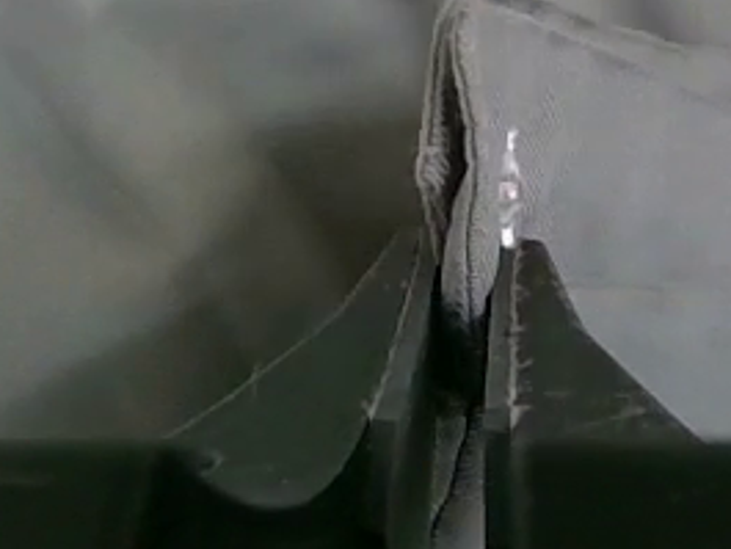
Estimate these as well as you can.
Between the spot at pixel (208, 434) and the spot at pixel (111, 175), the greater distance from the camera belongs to the spot at pixel (111, 175).
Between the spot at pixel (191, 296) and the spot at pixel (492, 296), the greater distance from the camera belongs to the spot at pixel (191, 296).
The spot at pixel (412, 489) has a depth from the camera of 10 centimetres.
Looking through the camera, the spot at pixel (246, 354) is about 21 centimetres away.
